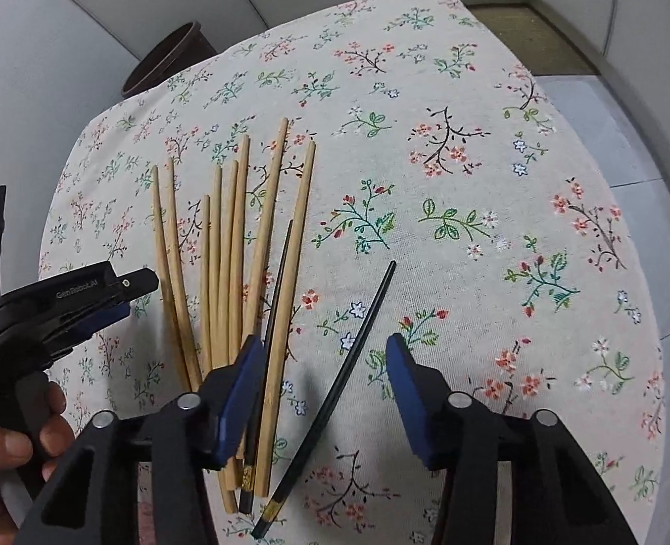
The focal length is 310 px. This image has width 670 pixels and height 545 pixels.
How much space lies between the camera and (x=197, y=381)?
0.184 metres

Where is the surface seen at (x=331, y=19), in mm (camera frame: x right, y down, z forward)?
(-1, -270, 244)

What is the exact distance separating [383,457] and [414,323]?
73 mm

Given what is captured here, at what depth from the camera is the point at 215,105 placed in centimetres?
25.9

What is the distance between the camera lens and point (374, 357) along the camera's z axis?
154 millimetres

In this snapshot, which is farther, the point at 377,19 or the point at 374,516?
the point at 377,19

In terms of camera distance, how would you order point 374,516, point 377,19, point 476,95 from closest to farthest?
point 374,516, point 476,95, point 377,19

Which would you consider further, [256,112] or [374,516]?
[256,112]

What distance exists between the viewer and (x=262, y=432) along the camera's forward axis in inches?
6.24

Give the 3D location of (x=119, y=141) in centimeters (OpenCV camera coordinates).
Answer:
(-29.5, -18.0, 31.5)

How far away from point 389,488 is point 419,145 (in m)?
0.200

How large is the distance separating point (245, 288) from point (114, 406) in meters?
0.189

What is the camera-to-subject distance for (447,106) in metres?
0.175

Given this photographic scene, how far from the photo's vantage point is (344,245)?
6.94 inches

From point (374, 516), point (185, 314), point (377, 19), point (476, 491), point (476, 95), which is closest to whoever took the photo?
point (476, 491)

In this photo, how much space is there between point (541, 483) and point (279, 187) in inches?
8.24

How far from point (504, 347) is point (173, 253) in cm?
23.4

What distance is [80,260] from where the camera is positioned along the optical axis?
0.284 meters

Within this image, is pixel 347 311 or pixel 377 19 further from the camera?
pixel 377 19

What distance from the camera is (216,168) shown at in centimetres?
22.6

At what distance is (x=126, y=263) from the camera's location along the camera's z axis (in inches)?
9.64

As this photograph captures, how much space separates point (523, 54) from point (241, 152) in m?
0.759

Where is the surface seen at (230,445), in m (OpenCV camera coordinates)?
(-0.028, 0.048, 0.070)
